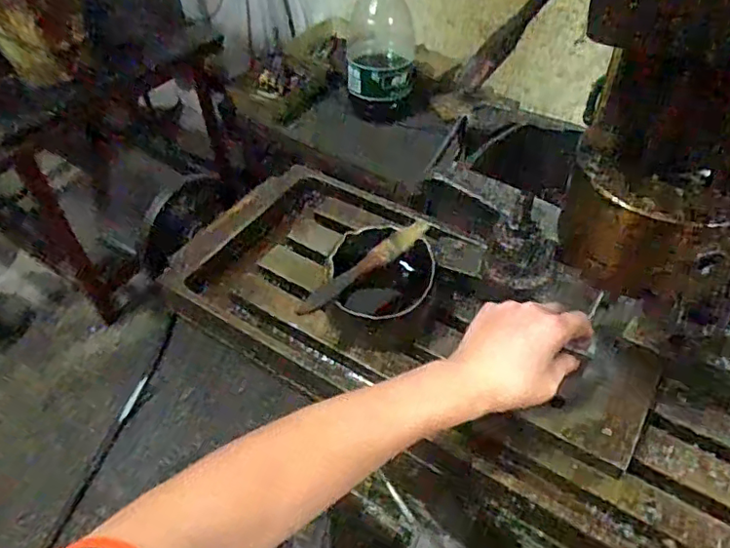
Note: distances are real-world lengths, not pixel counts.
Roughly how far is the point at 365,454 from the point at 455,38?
65.26 inches

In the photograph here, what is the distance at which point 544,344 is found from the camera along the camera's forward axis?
41.8 centimetres

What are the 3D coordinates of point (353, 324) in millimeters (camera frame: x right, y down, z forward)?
(-11, 47, 540)

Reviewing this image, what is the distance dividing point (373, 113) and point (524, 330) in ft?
4.171

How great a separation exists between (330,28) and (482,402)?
70.38 inches

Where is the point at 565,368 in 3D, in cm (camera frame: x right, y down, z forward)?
(15.7, 7.4, 45.5)

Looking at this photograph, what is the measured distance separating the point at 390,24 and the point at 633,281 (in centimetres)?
117.7

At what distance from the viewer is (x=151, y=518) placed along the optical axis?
10.68 inches

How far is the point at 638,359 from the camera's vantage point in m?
0.492

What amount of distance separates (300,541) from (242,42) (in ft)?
6.418

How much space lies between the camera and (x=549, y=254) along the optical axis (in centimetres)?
51.0

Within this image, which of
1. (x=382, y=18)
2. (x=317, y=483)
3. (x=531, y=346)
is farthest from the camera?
(x=382, y=18)

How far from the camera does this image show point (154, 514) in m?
0.273

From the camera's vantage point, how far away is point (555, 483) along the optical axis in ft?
1.486

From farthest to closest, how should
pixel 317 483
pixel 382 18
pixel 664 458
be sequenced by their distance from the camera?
pixel 382 18
pixel 664 458
pixel 317 483

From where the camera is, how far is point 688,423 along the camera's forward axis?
0.474 meters

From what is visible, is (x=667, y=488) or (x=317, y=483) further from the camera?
(x=667, y=488)

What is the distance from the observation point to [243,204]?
0.709 m

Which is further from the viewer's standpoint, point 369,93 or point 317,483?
point 369,93

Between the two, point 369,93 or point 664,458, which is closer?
point 664,458

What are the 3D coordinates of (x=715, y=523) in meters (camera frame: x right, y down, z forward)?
(0.256, 0.182, 0.426)

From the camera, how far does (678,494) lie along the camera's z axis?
449 mm

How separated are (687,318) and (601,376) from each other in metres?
0.086
